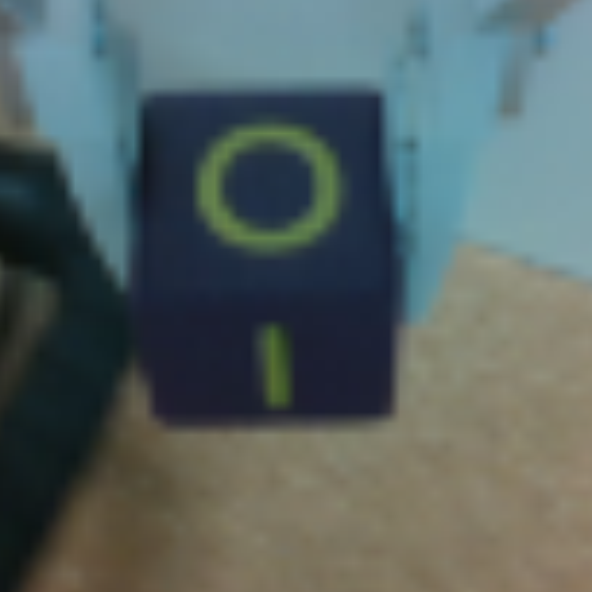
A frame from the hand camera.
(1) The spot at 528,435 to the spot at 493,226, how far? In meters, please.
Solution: 0.101 m
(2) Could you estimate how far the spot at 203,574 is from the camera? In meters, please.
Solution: 0.454 m
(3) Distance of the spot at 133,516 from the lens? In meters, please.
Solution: 0.461 m
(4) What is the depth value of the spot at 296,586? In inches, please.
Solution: 18.0 in
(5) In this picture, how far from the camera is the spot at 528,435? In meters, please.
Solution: 0.511 m
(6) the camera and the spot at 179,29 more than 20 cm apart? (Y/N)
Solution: Y
